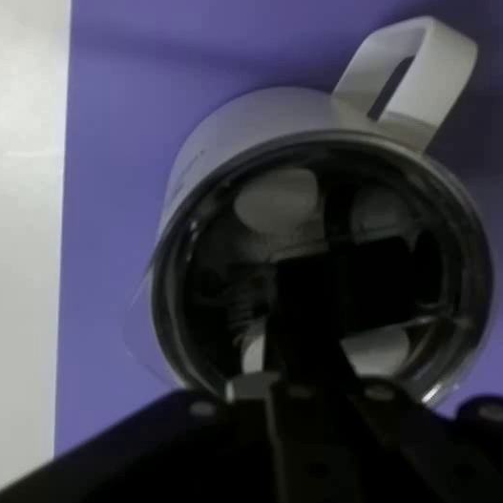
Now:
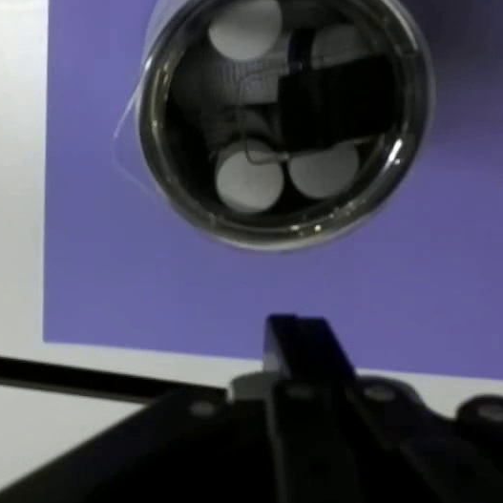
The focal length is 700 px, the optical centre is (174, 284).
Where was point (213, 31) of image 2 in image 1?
[239, 203]
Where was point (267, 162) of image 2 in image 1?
hidden
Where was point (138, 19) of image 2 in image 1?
[160, 167]
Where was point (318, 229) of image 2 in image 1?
hidden
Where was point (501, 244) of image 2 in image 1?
out of view
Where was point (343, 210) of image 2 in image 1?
hidden
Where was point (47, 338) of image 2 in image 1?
hidden
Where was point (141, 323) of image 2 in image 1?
hidden
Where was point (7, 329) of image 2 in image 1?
hidden
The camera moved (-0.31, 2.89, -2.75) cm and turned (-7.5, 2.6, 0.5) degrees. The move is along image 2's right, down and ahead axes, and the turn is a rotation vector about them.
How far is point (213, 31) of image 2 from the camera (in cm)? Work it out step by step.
Match in image 1: (239, 203)
Lens distortion: small
With the camera's turn undone = (239, 203) rotated by (7.5, -2.6, -0.5) degrees = (207, 108)
Parallax in y = 108 - 31 = 77 px
Pixels from centre = 108 - 284 = -176 px
Depth = (focal length · move down - pixels from centre · move ahead) / parallax = (700 · 2.89 - (-176) · (-2.75)) / 77 = (2023 - 484) / 77 = 1539 / 77 = 20.0 cm
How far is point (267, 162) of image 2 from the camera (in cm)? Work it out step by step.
Match in image 1: hidden, so can't triangulate
Depth by eye ≈ 21.6 cm
